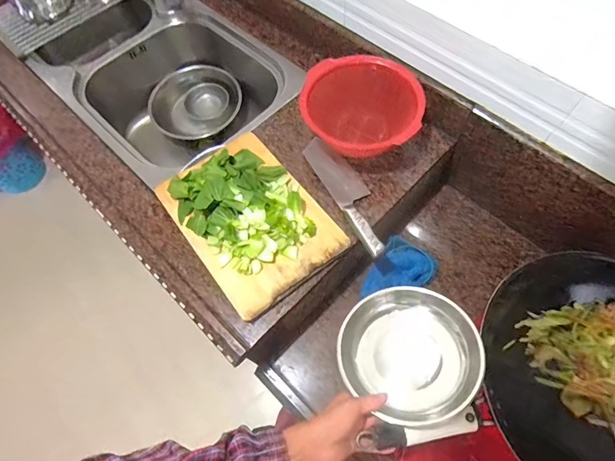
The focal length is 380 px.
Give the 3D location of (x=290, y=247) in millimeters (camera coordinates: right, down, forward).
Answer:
(-28, 28, 625)

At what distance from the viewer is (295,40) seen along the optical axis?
2.744ft

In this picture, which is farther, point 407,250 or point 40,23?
point 40,23

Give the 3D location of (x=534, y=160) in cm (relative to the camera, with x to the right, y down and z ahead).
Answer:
(38.9, -12.0, 62.9)

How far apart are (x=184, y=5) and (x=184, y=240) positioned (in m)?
0.61

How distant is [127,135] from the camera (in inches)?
38.46

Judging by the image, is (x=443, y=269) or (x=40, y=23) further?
(x=40, y=23)

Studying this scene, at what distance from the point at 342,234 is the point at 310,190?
0.12 m

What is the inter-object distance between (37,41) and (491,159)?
100.9 cm

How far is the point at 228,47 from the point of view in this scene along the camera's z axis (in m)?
1.00

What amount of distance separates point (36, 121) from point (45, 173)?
91.3 centimetres

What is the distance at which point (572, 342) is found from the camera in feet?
1.88

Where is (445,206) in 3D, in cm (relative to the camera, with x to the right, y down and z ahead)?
(30.3, -5.2, 81.2)

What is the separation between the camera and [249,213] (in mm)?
622

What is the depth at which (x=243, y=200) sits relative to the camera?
24.85 inches

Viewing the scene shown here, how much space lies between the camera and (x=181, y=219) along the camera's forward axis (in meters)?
0.67

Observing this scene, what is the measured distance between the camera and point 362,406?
1.477 feet

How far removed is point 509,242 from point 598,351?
0.879ft

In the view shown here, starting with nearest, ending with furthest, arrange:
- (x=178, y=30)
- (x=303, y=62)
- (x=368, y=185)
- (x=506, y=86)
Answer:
1. (x=506, y=86)
2. (x=368, y=185)
3. (x=303, y=62)
4. (x=178, y=30)

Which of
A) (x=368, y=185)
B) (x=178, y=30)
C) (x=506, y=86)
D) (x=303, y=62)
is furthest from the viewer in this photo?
(x=178, y=30)

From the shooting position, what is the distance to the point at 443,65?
0.65 metres

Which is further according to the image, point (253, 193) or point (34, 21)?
point (34, 21)

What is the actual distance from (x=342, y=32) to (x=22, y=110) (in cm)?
67.4
